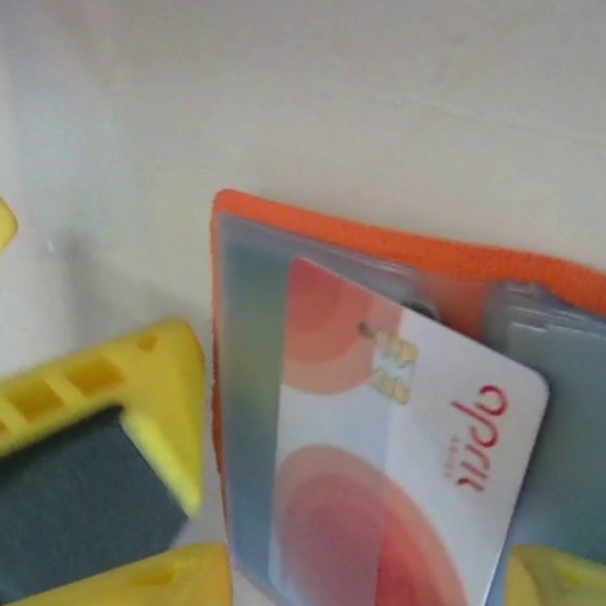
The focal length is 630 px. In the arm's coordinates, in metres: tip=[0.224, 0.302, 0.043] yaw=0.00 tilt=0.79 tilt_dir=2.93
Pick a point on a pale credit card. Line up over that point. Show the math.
Pale credit card: at (394, 494)
Where the gripper would land: (461, 511)
Error right in the picture ~ -0.015 m
Error up in the picture ~ -0.004 m
Picture right, in the arm's axes = (cos(yaw), sin(yaw)) = (cos(0.00), sin(0.00)) = (1.000, 0.000)
Picture up, in the arm's axes = (-sin(yaw), cos(yaw)) = (0.000, 1.000)
Move = error right * picture right + error up * picture up = -0.015 * (1.000, 0.000) + (-0.004) * (0.000, 1.000) = (-0.015, -0.004) m
Target = tip + move = (0.224, 0.302) + (-0.015, -0.004) = (0.209, 0.298) m
Length of the move = sqrt((-0.015)**2 + (-0.004)**2) = 0.016 m
Lined up to begin with (within 0.02 m)? 0.016 < 0.02, so yes
